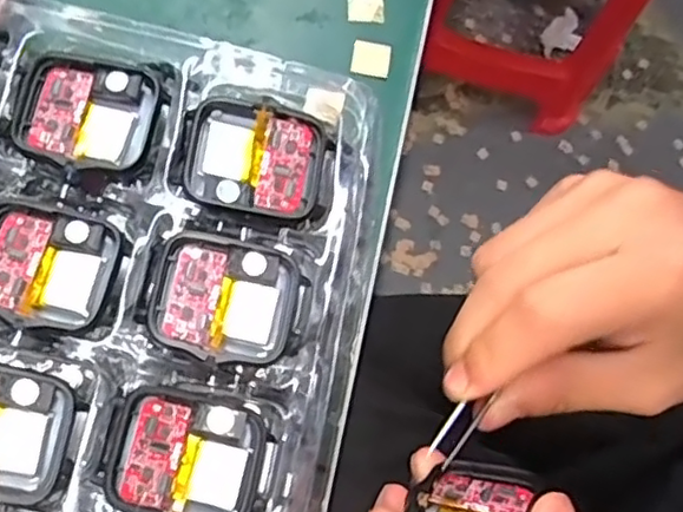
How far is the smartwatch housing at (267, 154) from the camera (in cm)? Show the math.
Endpoints: (184, 153), (333, 153)
Physical span ≈ 4.7 cm
Span in pixels = 333 − 184 = 149 px
Focal length ≈ 710 px
Depth = focal length × physical span / span in pixels = 710 × 4.7 / 149 = 22.4 cm
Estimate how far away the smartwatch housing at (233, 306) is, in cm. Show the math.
Endpoints: (149, 298), (298, 298)
Physical span ≈ 4.6 cm
Span in pixels = 298 − 149 = 149 px
Depth = focal length × physical span / span in pixels = 710 × 4.6 / 149 = 21.9 cm
